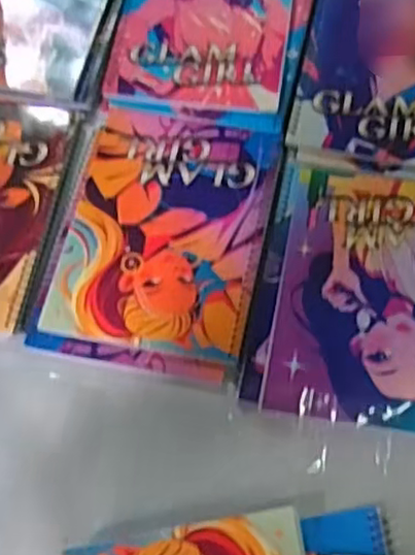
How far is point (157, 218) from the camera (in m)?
0.531
